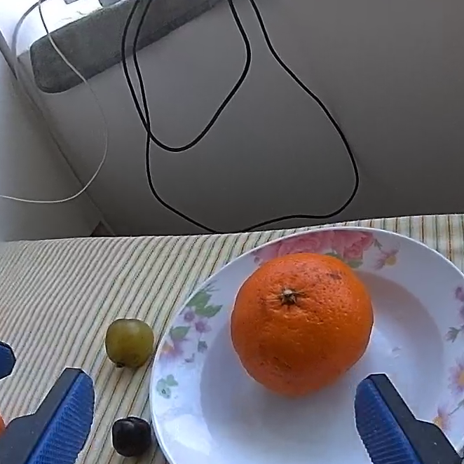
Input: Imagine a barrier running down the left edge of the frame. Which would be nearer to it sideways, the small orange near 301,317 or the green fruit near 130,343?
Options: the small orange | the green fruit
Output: the green fruit
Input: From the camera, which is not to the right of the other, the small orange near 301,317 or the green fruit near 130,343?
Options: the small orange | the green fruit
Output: the green fruit
